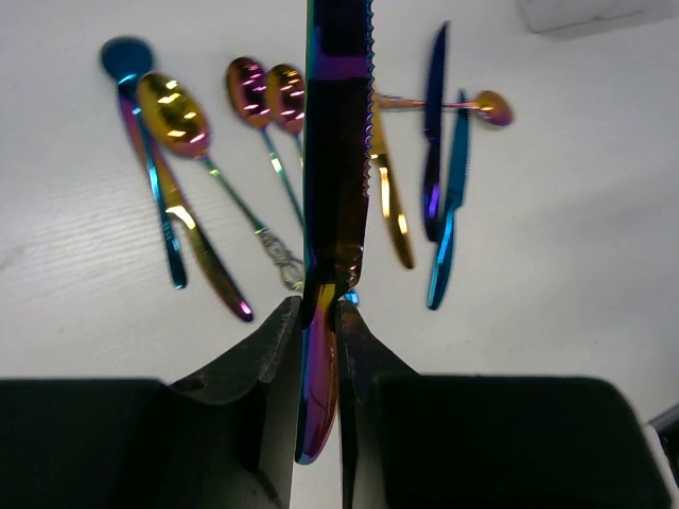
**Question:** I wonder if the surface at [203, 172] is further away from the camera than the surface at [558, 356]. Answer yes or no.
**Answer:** No

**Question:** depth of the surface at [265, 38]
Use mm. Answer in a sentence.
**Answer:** The depth is 358 mm.

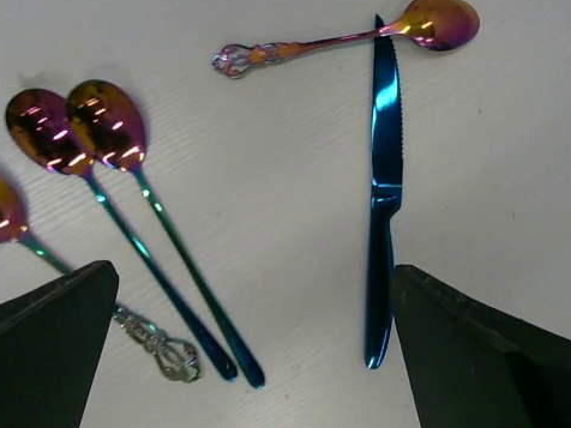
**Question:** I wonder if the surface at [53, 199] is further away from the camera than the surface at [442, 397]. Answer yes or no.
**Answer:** Yes

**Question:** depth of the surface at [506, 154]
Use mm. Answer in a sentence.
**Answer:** The depth is 297 mm.

